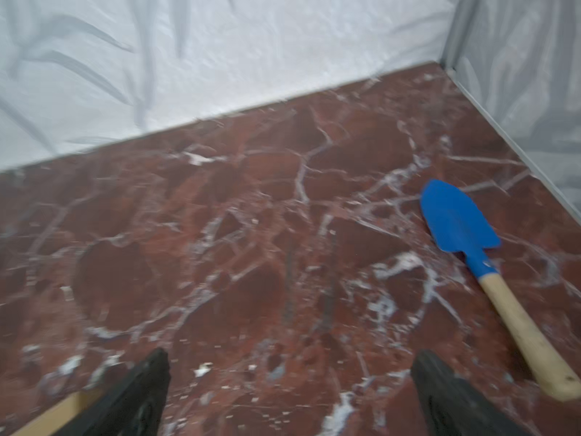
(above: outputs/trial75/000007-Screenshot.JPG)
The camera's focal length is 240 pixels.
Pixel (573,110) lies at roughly 29.6 centimeters from the camera.
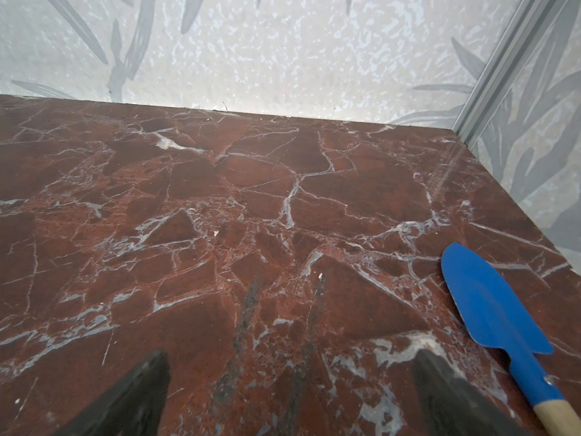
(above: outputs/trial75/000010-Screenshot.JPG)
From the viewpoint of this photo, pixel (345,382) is 15.8 centimeters away.
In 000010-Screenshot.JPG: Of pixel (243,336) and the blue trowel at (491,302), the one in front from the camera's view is pixel (243,336).
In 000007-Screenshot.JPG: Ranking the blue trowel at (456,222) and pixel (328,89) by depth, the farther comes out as pixel (328,89).
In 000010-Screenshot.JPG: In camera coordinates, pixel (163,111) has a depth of 37.7 centimeters.
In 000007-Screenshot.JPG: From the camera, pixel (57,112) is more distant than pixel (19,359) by 17.9 centimeters.
